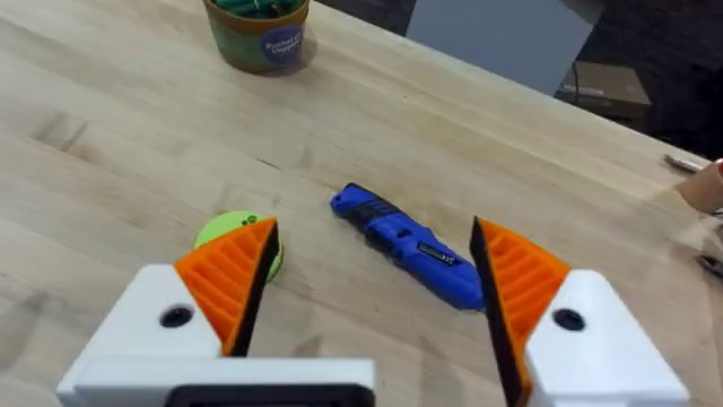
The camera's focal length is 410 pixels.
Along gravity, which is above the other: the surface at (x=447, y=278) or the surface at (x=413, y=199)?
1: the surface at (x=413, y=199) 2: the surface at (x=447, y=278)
2
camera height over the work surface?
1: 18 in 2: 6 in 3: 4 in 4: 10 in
1
